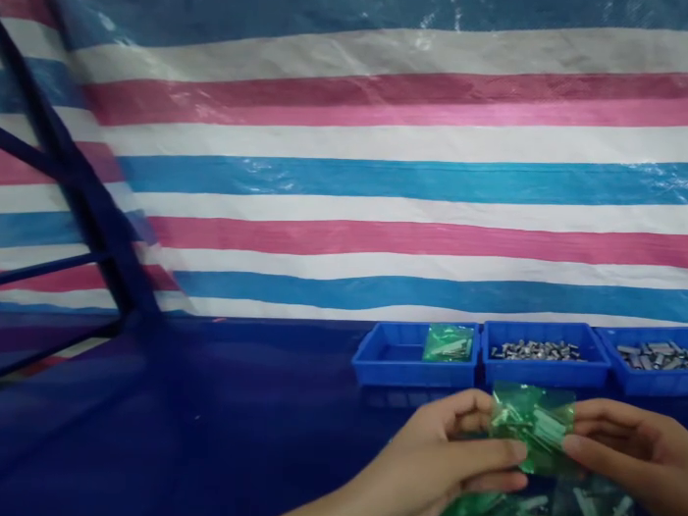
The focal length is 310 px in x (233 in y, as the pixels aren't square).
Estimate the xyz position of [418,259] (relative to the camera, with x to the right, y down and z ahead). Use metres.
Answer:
(0.116, 0.006, 0.522)

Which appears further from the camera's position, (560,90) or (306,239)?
(306,239)

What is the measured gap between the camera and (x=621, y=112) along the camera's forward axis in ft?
0.855

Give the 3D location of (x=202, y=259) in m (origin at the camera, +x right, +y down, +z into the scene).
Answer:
(-0.230, -0.003, 0.702)

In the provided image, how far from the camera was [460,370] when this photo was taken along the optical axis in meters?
0.361

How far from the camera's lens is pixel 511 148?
13.47 inches

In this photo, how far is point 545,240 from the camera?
39.8cm

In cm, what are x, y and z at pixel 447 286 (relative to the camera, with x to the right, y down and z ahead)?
(16.3, 6.7, 51.7)

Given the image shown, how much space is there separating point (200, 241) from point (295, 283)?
7.33 inches

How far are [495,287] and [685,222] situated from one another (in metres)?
0.306

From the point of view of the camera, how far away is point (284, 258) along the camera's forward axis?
2.061ft

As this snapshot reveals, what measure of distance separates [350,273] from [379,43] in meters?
0.432

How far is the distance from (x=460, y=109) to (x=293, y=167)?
0.912 ft

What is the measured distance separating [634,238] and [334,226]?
463 mm

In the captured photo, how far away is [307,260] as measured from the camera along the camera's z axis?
60.8 centimetres

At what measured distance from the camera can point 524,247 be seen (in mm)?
425

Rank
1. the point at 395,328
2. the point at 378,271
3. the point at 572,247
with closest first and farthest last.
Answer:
the point at 572,247
the point at 395,328
the point at 378,271

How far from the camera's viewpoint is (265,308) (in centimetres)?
69.8

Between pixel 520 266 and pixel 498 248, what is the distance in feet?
0.179

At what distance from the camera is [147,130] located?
59.2cm

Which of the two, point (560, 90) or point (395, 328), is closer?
point (560, 90)

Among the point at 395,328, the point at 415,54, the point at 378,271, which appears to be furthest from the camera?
the point at 378,271

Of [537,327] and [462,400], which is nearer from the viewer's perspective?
[462,400]
